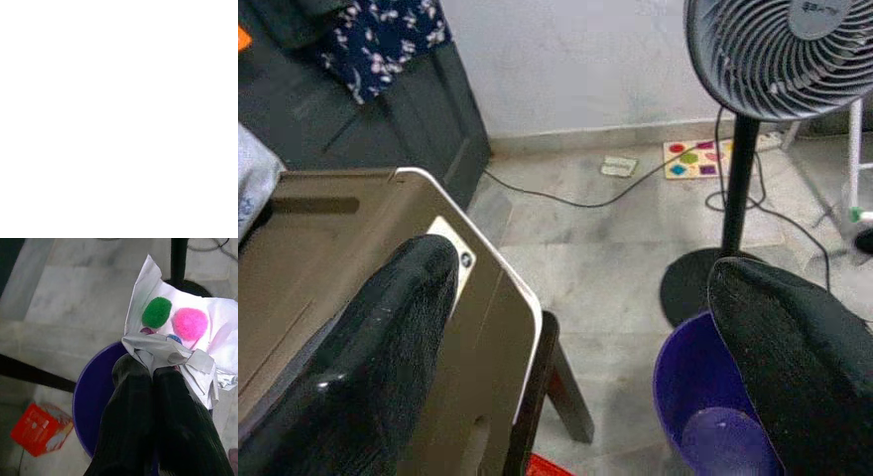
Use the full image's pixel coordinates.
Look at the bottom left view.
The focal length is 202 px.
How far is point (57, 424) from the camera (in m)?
0.59
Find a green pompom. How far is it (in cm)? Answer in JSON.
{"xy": [157, 313], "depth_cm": 11.3}
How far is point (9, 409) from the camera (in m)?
0.79
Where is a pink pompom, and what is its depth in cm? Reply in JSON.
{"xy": [189, 323], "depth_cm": 11.7}
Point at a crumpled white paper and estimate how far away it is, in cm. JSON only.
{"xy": [215, 337], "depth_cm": 12.4}
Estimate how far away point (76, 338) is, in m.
0.79
